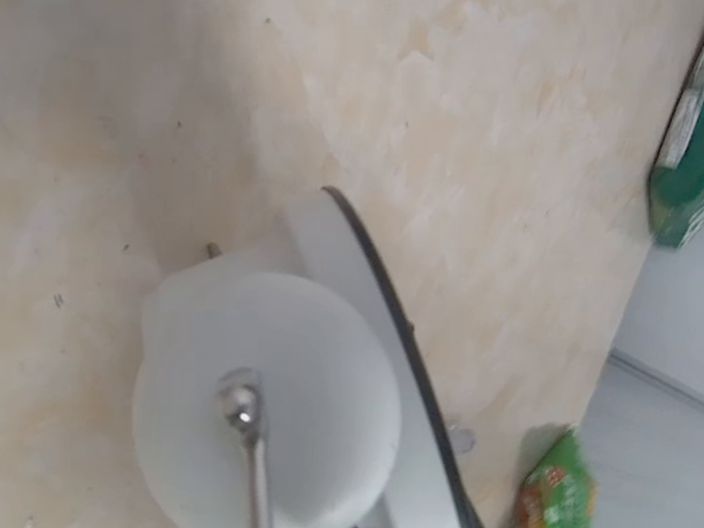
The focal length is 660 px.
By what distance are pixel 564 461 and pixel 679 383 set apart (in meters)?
0.197

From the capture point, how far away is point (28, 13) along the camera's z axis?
0.151 metres

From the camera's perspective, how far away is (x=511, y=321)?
1.550ft

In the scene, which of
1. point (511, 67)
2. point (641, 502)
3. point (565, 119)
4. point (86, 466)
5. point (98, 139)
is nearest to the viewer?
point (98, 139)

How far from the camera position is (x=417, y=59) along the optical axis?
29.4cm

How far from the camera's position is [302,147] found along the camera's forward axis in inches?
9.72

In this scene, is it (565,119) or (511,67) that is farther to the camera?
(565,119)

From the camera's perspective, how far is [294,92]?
237mm

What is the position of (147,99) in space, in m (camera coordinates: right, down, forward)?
(-0.059, -0.043, 0.186)

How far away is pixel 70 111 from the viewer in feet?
0.544

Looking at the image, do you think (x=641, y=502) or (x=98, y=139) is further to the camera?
(x=641, y=502)

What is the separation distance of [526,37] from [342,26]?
0.150 meters

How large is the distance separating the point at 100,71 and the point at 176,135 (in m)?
0.033

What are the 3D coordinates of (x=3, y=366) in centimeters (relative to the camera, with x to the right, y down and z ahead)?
(-9.7, 2.7, 16.8)

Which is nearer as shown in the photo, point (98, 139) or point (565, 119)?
point (98, 139)

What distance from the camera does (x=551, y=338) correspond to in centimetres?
55.9

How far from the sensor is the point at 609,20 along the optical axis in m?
0.448

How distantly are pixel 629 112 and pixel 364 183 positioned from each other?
0.324 metres

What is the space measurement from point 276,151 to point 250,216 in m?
0.024

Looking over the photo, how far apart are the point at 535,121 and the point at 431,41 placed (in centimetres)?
13.1

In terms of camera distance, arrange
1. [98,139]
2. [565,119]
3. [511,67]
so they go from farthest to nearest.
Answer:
[565,119] → [511,67] → [98,139]

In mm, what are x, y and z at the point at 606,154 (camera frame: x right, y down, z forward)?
(178, -71, 525)

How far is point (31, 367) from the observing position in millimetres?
175
